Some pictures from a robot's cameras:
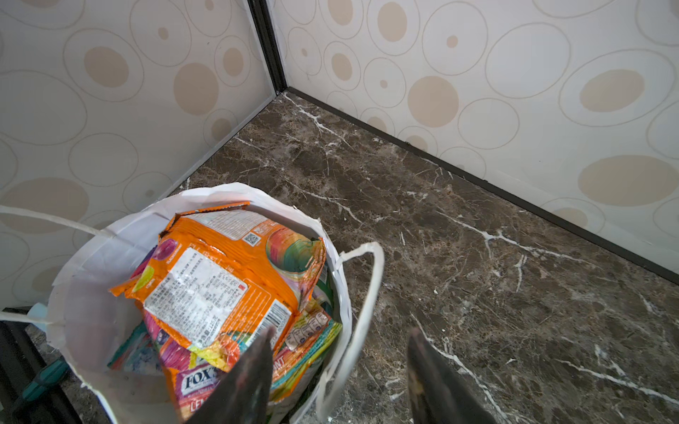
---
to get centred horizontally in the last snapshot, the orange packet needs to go right.
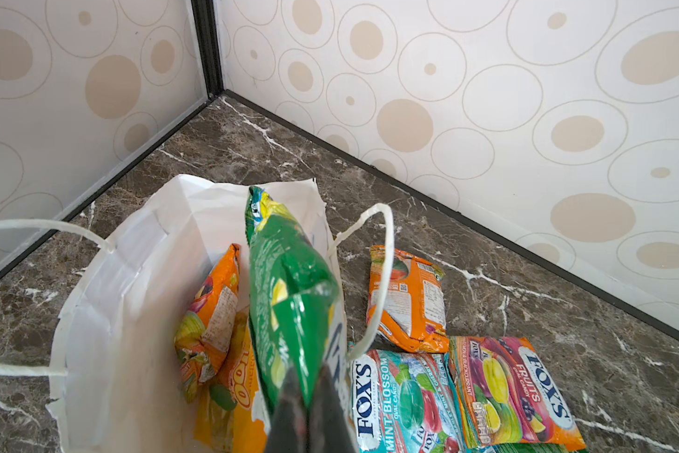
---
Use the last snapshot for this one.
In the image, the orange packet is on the left.
